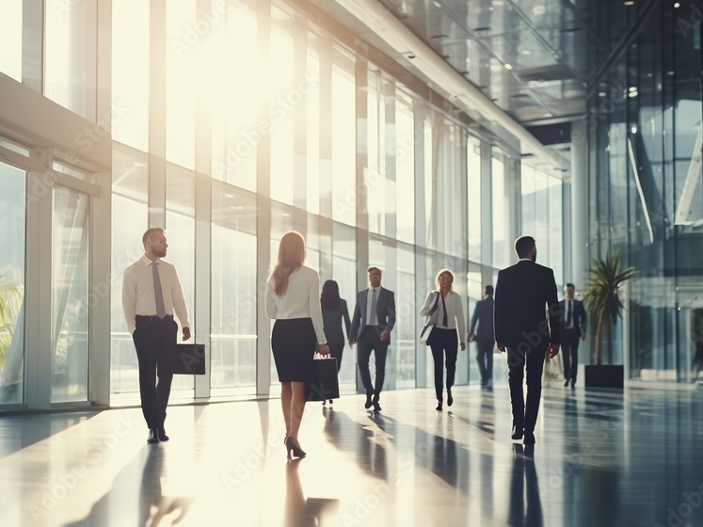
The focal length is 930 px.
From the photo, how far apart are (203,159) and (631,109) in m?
12.5

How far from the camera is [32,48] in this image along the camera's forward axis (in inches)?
380

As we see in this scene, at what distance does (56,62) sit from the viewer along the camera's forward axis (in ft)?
33.2

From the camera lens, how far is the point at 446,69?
19.3 metres

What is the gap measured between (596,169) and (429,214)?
6651 millimetres

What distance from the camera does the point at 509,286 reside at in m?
6.94

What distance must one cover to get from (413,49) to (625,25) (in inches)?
196

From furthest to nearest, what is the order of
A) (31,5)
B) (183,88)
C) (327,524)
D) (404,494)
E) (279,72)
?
(279,72), (183,88), (31,5), (404,494), (327,524)

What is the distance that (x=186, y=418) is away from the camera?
9.20 m

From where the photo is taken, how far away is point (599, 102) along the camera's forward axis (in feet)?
78.4

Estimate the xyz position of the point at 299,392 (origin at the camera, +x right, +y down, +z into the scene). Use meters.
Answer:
(-0.34, 0.85, 6.05)

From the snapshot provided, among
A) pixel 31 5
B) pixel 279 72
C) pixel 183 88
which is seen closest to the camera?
pixel 31 5

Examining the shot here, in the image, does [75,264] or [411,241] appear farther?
[411,241]

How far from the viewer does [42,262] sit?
385 inches

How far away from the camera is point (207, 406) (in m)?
11.4

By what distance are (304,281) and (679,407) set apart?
6.99 m

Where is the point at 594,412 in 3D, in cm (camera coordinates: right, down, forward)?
(265, 163, 1021)

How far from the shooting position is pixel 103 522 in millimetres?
3539

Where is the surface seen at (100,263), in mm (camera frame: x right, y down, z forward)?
(-2931, -5, 10716)

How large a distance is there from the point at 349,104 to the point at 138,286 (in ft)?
36.6

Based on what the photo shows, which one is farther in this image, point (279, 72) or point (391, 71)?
point (391, 71)

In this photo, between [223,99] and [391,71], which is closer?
[223,99]

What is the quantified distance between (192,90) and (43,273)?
3826 millimetres
